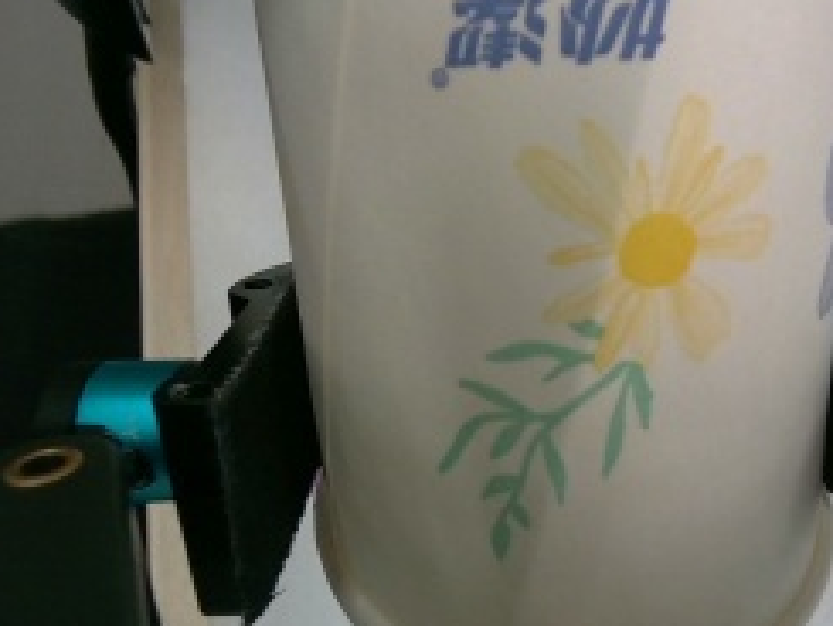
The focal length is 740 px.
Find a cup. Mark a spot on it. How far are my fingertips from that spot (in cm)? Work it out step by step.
Where the fingertips would meet: at (557, 392), depth: about 11.2 cm
Cup: at (569, 284), depth: about 6.9 cm
Ahead = object depth - fingertip depth = 6.9 - 11.2 = -4.3 cm
Right of the fingertips: about -0.2 cm
Down from the fingertips: about -1.3 cm
Straight-line distance = sqrt(ahead^2 + right^2 + down^2) = sqrt((-4.3)^2 + (-0.2)^2 + (-1.3)^2) = 4.5 cm
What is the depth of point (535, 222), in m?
0.068
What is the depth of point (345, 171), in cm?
7.1
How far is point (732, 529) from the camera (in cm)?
8.1
